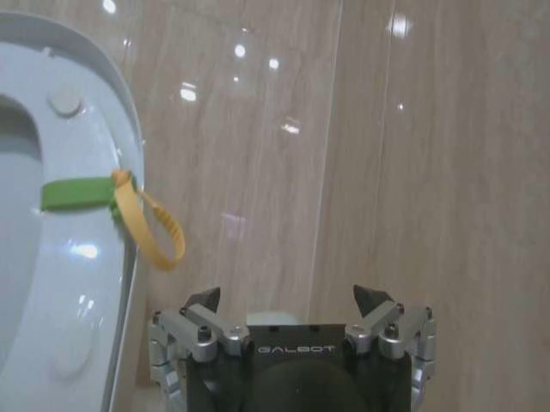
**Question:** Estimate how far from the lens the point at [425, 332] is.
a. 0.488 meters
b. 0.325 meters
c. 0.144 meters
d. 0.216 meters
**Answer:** c.

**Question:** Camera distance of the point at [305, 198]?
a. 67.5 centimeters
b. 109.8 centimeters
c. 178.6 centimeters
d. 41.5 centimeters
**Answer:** a.

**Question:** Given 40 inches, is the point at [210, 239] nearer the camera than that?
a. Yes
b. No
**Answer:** a.

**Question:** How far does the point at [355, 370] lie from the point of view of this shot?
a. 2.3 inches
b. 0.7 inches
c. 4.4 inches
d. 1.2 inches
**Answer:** c.

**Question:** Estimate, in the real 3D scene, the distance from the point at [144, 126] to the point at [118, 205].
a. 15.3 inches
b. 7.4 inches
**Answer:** a.

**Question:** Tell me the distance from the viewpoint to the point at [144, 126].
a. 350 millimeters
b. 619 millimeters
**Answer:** b.

